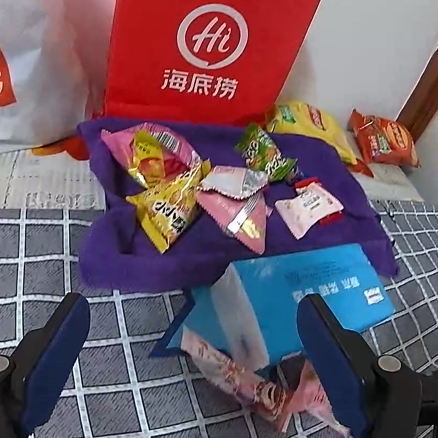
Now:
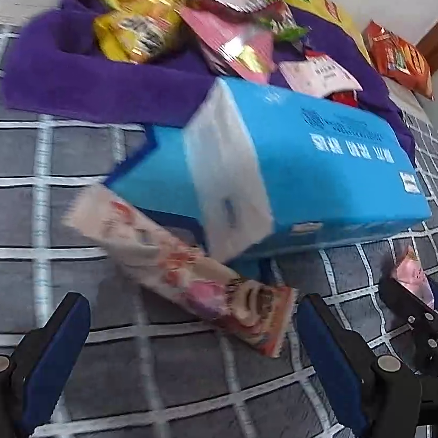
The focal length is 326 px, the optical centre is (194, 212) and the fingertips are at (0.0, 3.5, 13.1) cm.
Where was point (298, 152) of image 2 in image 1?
[283, 310]
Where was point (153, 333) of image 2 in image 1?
[207, 422]
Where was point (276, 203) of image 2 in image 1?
[270, 347]
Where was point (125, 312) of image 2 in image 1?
[190, 413]
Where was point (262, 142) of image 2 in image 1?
[260, 310]
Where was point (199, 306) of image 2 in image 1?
[243, 396]
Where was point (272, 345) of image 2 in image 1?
[283, 421]
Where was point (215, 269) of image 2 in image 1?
[251, 376]
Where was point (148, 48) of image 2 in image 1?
[177, 229]
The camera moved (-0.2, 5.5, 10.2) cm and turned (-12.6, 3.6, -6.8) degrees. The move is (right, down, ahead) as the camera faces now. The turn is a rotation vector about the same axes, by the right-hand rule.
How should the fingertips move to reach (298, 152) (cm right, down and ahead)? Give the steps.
Same point in image 1: (283, 310)
Lens distortion: too large to triangulate
Depth by eye ≈ 14.4 cm
Right of the camera ≈ 4.8 cm
Down from the camera ≈ -2.8 cm
Offset = (right, down, depth) - fingertips = (4.8, -2.8, 14.4) - (0.0, 3.5, 13.1) = (4.8, -6.3, 1.3) cm
Is that point where the fingertips would close? no
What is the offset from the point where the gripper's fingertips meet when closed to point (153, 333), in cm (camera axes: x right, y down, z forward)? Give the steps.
Same point in image 1: (207, 422)
Lens distortion: too large to triangulate
Depth by eye ≈ 13.8 cm
Right of the camera ≈ -1.8 cm
Down from the camera ≈ 5.4 cm
Offset = (right, down, depth) - fingertips = (-1.8, 5.4, 13.8) - (0.0, 3.5, 13.1) = (-1.8, 1.9, 0.7) cm
Is that point where the fingertips would close? no
